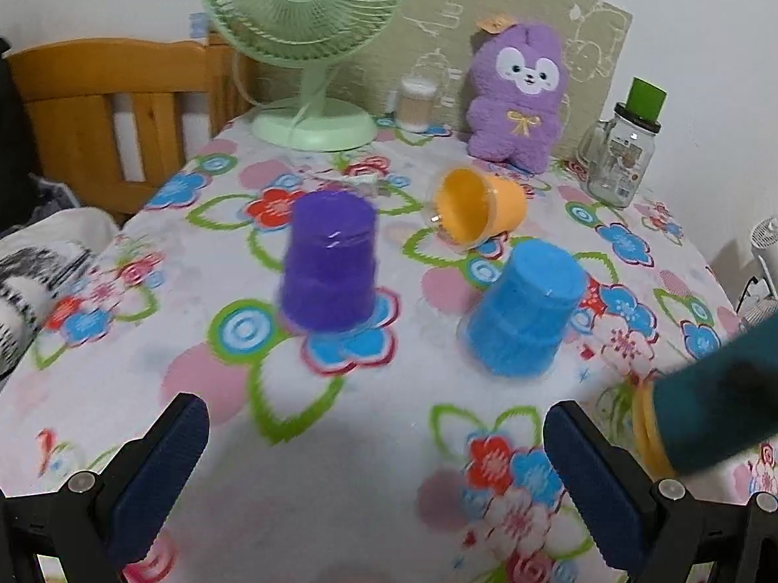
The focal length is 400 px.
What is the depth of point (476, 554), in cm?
17.1
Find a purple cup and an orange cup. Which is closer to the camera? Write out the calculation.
Purple cup: pixel (331, 263), depth: about 23.3 cm
Orange cup: pixel (473, 204), depth: about 36.7 cm
Comparison: 23.3 < 36.7
Closer: purple cup
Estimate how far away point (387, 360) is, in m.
0.261
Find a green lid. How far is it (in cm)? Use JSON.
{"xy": [645, 100], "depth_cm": 40.3}
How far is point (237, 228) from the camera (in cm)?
34.2
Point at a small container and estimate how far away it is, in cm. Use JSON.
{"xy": [415, 103], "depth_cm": 54.0}
